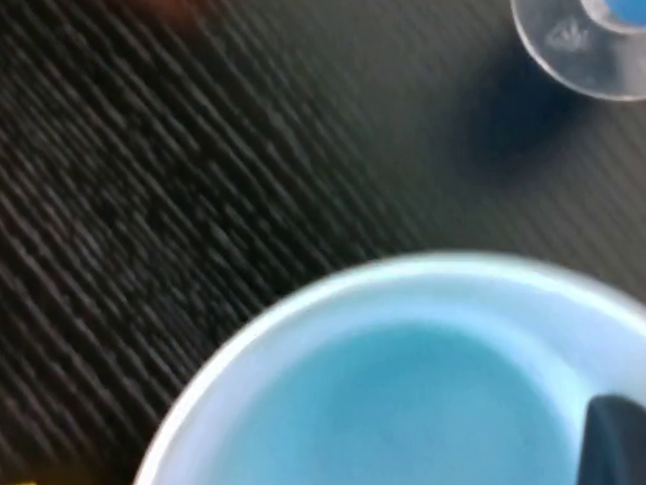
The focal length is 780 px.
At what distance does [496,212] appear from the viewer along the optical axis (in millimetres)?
202

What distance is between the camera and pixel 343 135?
206 mm

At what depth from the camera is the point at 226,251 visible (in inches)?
8.10

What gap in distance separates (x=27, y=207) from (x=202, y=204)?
0.149 ft

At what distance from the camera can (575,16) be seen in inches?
8.20

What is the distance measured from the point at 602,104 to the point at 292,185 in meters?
0.085

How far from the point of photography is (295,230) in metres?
0.206

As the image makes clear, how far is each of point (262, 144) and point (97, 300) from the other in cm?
5.9

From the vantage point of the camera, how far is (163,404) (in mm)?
203

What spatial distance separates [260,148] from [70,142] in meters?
0.050

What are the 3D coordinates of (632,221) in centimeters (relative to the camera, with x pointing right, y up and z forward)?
(8.0, 0.5, 20.1)

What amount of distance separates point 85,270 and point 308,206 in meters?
0.060

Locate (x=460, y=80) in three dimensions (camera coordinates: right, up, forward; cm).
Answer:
(3.6, 4.3, 20.6)

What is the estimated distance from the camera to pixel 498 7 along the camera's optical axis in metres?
0.210

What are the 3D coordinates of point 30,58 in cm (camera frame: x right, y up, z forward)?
(-7.8, 4.9, 21.1)

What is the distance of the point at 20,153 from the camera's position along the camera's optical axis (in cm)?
20.9

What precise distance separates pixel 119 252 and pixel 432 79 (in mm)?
94

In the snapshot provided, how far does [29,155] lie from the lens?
20.9cm
